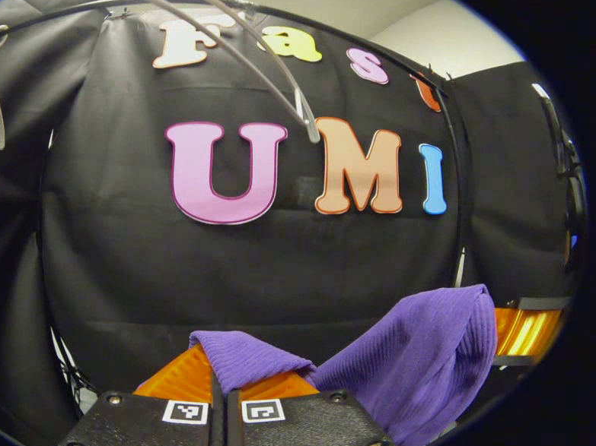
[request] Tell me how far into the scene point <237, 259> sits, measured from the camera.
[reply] Looks like 54.6 centimetres.
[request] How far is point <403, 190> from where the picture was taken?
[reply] About 70.7 centimetres from the camera.
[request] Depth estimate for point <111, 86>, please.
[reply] It's 42.8 centimetres away.
